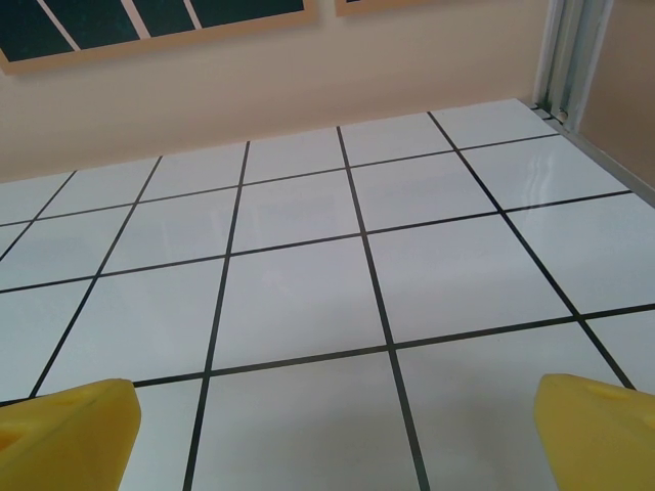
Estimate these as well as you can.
Compared to the point at (x=476, y=358), how much farther from the lens is the point at (x=582, y=52)?
211 mm
Compute the depth of the point at (x=538, y=30) in camera coordinates.
429 mm
Measure the straight-line distance from the point at (x=536, y=15) to the point at (x=548, y=173).
216 mm
